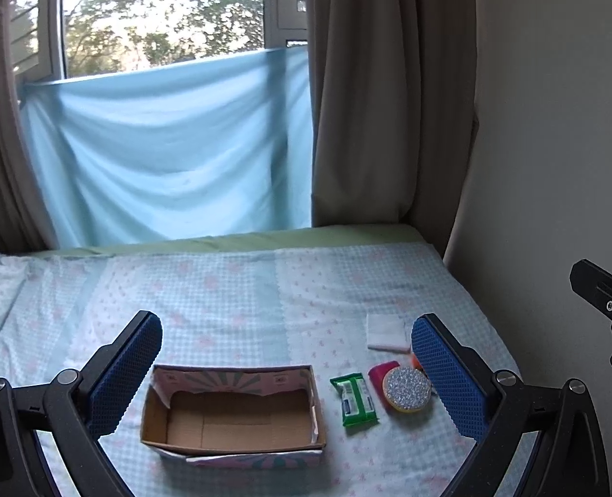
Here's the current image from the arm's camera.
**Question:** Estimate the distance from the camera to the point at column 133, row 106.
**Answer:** 88.8 cm.

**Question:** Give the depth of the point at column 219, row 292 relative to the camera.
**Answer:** 80.8 cm.

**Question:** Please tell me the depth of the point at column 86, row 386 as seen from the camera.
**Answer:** 6.3 cm.

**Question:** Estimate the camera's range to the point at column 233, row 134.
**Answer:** 103.4 cm.

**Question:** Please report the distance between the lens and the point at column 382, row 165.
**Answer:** 93.4 cm.

